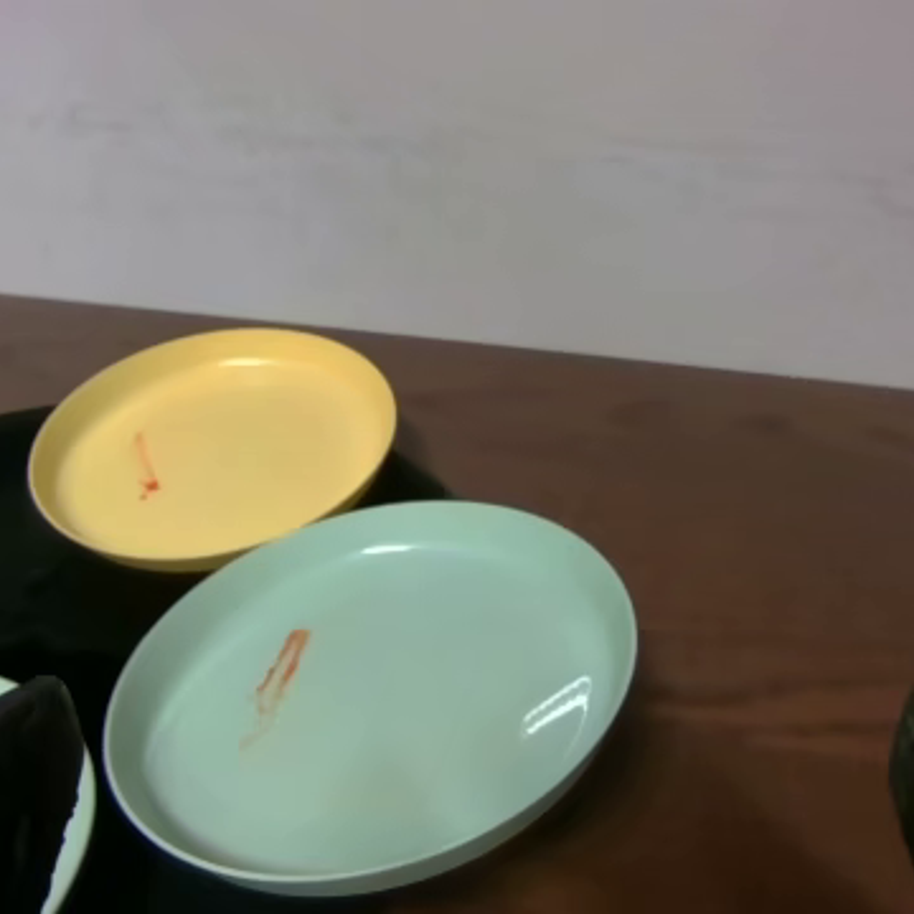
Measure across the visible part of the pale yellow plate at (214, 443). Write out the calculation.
Actual size: about 18.4 cm
Edge pixels: (46, 519), (376, 368)
Apparent size = sqrt((376 - 46)^2 + (519 - 368)^2) = 363 px
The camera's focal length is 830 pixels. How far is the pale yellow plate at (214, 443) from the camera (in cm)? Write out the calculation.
Depth = focal length * actual size / apparent size = 830 * 18.4 / 363 = 42.1 cm
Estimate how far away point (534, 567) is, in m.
0.346
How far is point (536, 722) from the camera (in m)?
0.286
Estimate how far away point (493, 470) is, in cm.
47.3
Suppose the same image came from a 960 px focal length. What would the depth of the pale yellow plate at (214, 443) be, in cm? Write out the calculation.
Depth = focal length * actual size / apparent size = 960 * 18.4 / 363 = 48.7 cm
